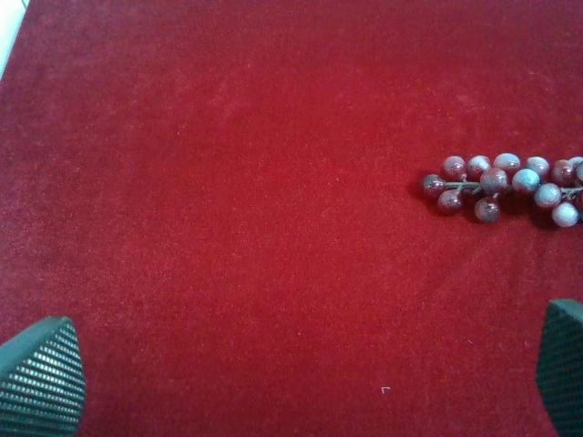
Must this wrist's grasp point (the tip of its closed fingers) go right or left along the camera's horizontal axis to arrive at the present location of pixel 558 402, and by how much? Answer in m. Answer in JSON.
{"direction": "right", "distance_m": 0.051}

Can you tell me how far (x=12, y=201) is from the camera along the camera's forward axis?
1.455 ft

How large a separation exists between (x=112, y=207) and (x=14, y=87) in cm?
17.3

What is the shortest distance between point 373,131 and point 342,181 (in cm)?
6.0

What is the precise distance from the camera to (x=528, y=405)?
0.35m

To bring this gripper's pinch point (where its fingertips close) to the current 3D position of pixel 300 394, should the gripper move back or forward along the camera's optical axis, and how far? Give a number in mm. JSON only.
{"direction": "forward", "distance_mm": 239}

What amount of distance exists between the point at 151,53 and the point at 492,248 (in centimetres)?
35.8

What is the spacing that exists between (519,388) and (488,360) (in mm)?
24

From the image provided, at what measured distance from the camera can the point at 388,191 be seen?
1.460 ft

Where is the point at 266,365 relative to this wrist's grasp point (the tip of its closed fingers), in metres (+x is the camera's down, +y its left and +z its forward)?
(0.069, 0.022, 0.249)

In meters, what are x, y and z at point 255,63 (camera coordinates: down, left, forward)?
(-0.148, 0.037, 0.527)

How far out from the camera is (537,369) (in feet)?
0.41

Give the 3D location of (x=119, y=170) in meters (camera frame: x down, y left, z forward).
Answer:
(-0.040, 0.143, 0.459)

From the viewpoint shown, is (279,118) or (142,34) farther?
(142,34)

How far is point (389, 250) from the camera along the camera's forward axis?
415mm

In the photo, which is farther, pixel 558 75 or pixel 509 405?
pixel 558 75

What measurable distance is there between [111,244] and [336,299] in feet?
0.57

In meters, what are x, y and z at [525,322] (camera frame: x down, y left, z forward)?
(0.070, -0.158, 0.383)

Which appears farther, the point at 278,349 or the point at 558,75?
the point at 558,75

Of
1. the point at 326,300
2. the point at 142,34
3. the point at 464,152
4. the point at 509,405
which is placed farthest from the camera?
the point at 142,34

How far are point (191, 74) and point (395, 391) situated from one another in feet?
1.10

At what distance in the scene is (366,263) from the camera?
409 mm

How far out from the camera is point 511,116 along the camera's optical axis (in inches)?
19.14

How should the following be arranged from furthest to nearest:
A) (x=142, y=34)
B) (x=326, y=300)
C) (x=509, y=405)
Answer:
(x=142, y=34) > (x=326, y=300) > (x=509, y=405)

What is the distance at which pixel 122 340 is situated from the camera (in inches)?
14.95

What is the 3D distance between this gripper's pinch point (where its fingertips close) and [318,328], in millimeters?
267

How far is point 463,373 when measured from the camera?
14.34 inches
